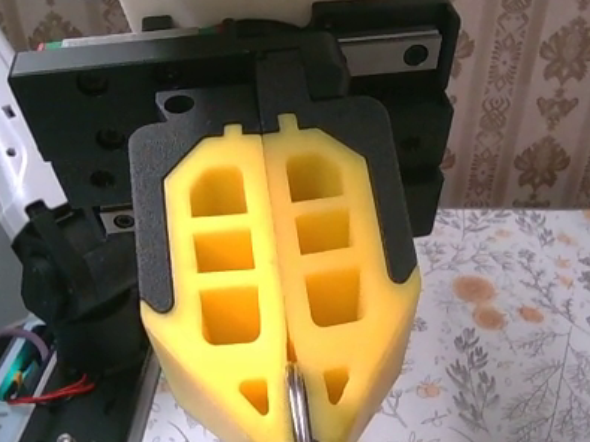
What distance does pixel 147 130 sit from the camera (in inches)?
4.64

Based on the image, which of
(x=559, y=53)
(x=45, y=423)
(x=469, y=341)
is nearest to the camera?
(x=45, y=423)

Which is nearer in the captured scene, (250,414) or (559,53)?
(250,414)

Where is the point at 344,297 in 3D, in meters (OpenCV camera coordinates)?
(0.009, 0.015, 0.110)

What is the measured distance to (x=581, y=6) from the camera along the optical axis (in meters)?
0.62

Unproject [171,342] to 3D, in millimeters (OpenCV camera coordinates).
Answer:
(-21, 21, 100)

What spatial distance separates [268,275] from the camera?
4.11 inches

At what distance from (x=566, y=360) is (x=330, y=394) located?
1.411 feet

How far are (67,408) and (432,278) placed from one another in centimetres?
33.8

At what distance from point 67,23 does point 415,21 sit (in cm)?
58.8

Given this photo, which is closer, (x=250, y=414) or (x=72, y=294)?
(x=250, y=414)

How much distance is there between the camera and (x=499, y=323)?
0.50 metres

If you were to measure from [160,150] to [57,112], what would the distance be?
0.102 feet

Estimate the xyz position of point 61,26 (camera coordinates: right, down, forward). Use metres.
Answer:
(-0.251, -0.209, 0.639)

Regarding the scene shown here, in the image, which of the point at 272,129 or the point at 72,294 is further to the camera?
the point at 72,294

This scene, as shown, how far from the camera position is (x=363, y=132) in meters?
0.12

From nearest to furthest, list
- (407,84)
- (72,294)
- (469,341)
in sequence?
(407,84) < (72,294) < (469,341)

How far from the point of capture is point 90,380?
1.418ft

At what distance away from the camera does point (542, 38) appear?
0.64 meters

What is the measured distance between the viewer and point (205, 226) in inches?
4.26

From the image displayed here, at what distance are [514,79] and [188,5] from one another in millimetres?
611

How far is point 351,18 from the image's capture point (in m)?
0.14

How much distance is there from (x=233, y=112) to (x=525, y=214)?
0.60 m
